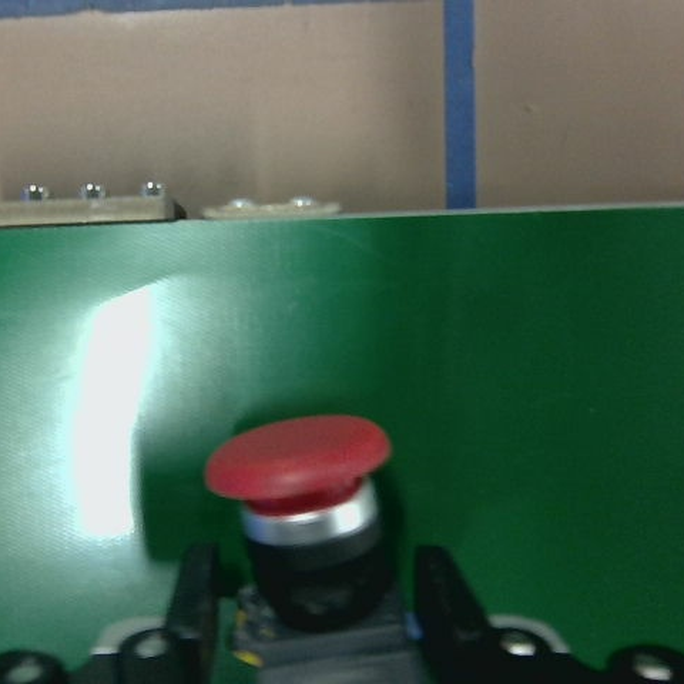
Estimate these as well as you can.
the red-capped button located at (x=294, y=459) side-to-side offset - left by 0.008 m
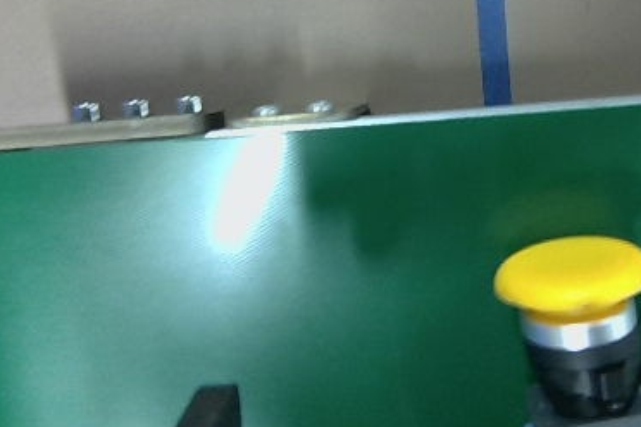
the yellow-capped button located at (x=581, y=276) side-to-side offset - right by 0.027 m
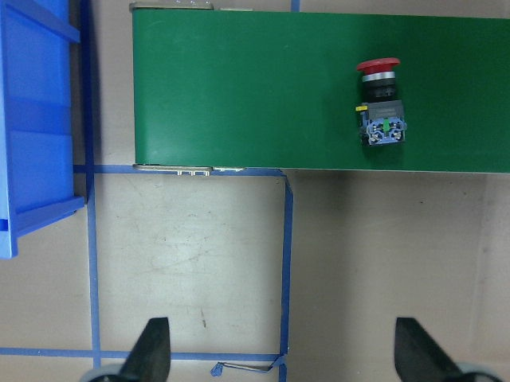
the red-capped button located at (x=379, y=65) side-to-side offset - right by 0.100 m
